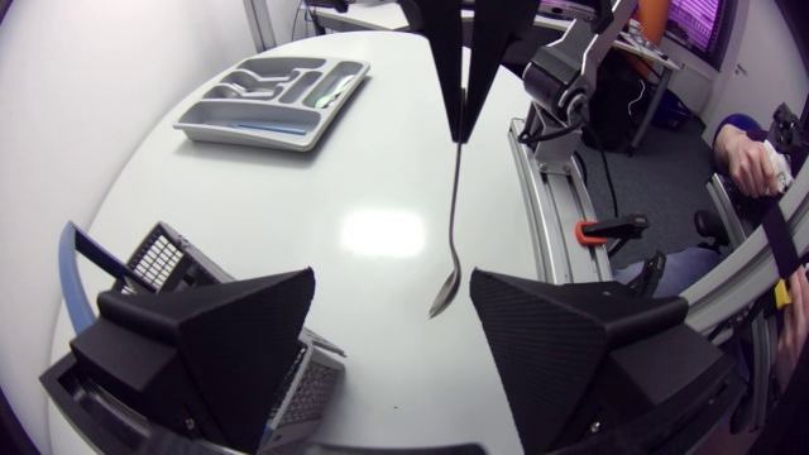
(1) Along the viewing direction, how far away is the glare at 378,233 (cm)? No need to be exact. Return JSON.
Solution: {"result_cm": 34}
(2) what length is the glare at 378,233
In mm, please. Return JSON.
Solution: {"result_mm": 101}
